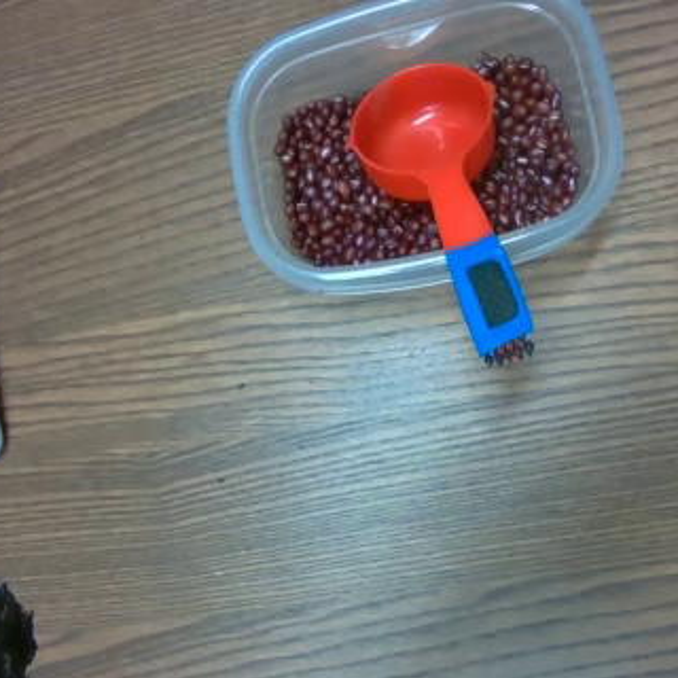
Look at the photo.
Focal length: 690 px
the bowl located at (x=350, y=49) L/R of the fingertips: left
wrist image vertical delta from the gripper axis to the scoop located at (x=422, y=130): 4 cm up
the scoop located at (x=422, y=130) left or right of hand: right
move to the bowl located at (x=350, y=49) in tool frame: 1 cm left, then 8 cm up, then 26 cm forward
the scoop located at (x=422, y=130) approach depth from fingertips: 28 cm
